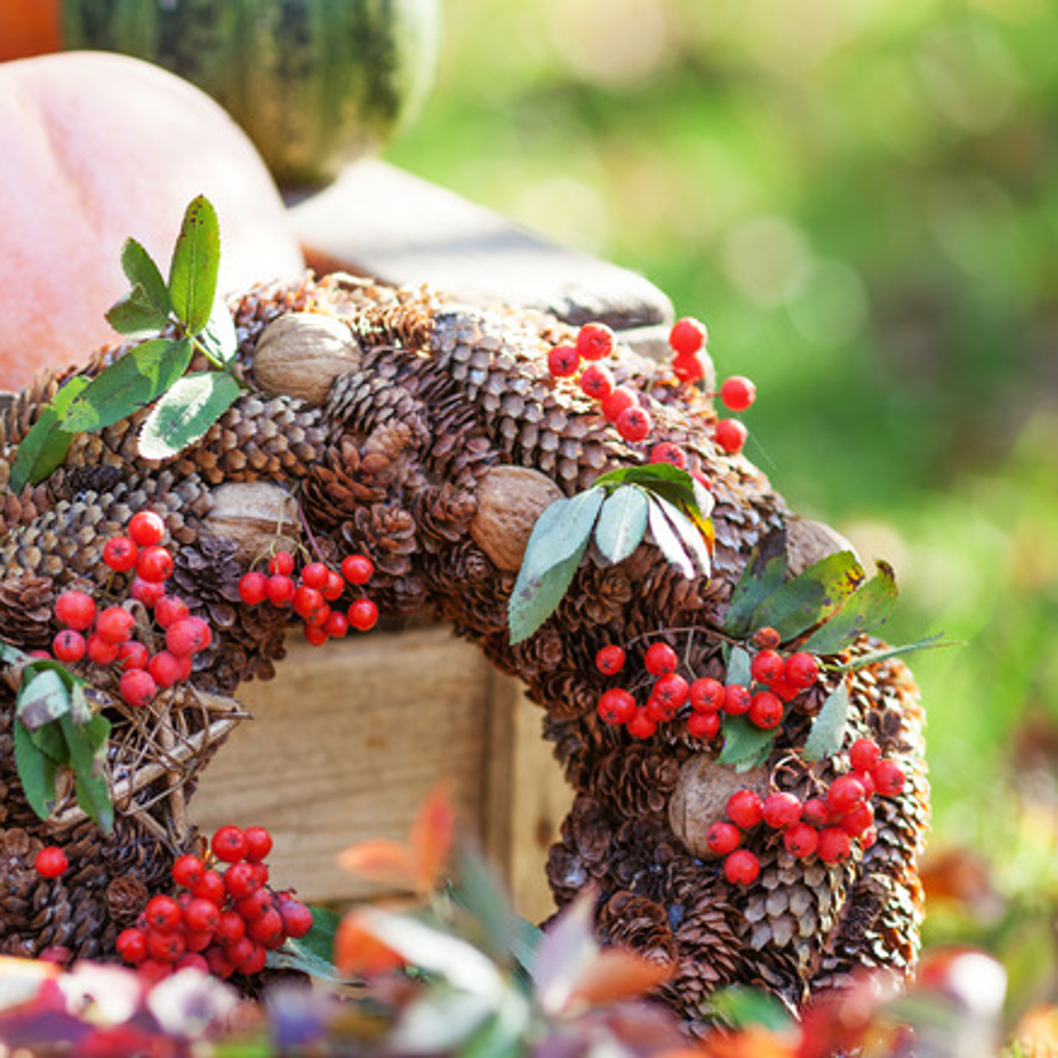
The distance from the camera to the pine cone wreath at column 382, row 549 is 93.1 cm.
Straight-line distance, the surface at column 382, row 402 to the red berry cluster at column 704, row 692: 12.7 cm.
The pine cone wreath at column 382, row 549 and the surface at column 375, row 506 are 1.4 cm apart.
The distance from the camera to the red berry cluster at column 704, row 692 is 90.3 cm.
